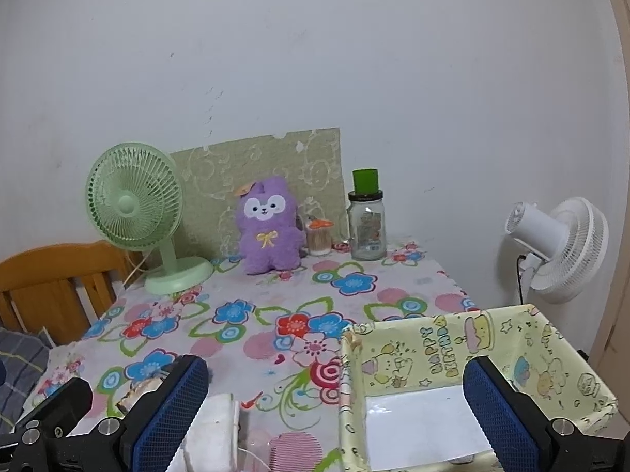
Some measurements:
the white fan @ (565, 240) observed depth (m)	0.625
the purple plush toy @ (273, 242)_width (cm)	12.1
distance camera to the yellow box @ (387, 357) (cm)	28.6
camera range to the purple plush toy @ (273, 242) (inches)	25.1
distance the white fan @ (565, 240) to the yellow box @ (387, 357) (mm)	633
